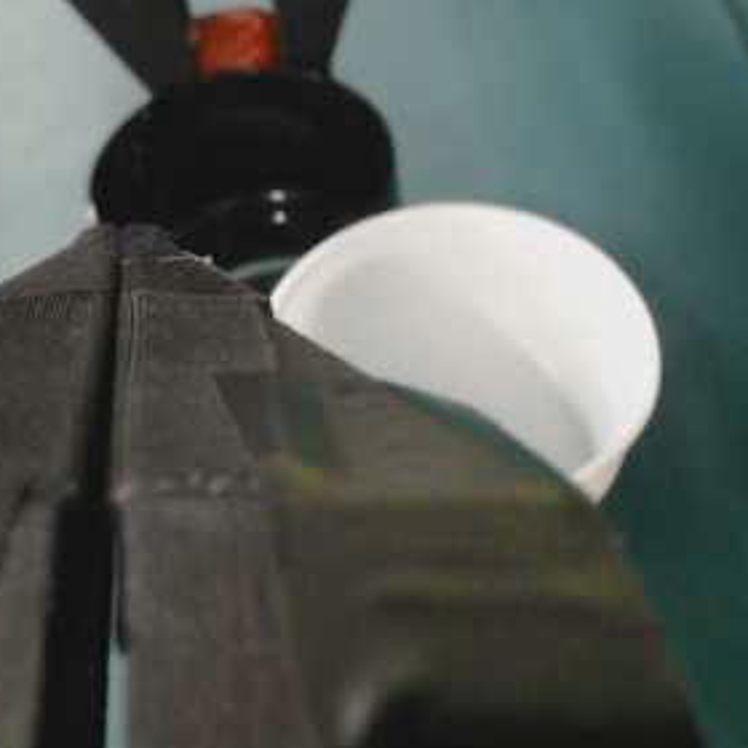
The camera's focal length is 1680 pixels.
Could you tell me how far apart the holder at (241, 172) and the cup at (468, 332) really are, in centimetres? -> 9 centimetres
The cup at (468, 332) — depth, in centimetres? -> 38 centimetres
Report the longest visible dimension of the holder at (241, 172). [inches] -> 3 inches
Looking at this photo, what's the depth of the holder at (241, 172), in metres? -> 0.44 metres
